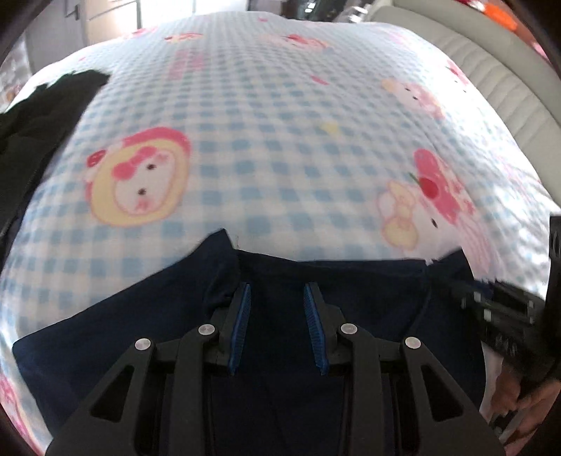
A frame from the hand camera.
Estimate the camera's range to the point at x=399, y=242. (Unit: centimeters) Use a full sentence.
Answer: The distance from the camera to the point at x=399, y=242 is 15.9 centimeters.
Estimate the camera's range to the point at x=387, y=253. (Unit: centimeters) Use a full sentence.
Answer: The distance from the camera to the point at x=387, y=253 is 15.1 centimeters.
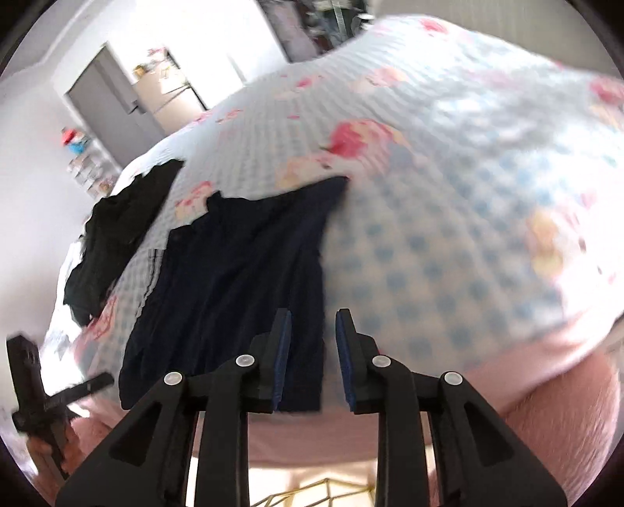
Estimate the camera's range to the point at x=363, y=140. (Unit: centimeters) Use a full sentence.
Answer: The distance from the camera to the point at x=363, y=140 is 33.2 centimeters.
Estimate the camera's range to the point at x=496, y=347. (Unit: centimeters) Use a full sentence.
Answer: The distance from the camera to the point at x=496, y=347 is 11.7 centimeters.
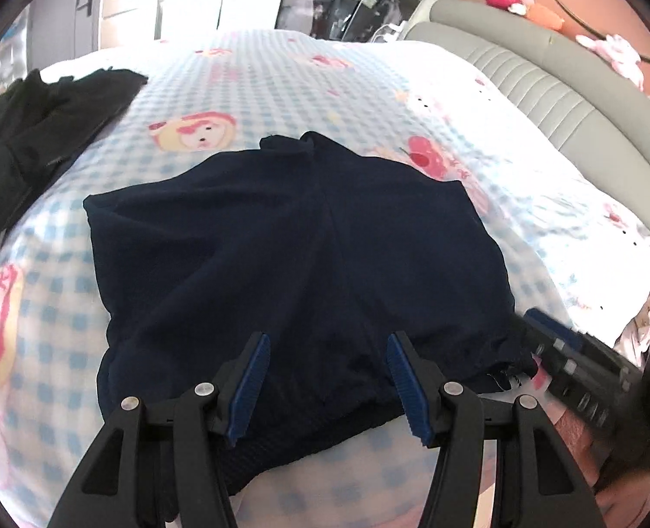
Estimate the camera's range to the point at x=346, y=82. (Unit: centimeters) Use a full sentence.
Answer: The distance from the camera to the point at x=346, y=82 is 52.3 centimeters.
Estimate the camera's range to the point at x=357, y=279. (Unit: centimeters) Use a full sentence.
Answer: The distance from the camera to the point at x=357, y=279 is 18.0 centimeters.
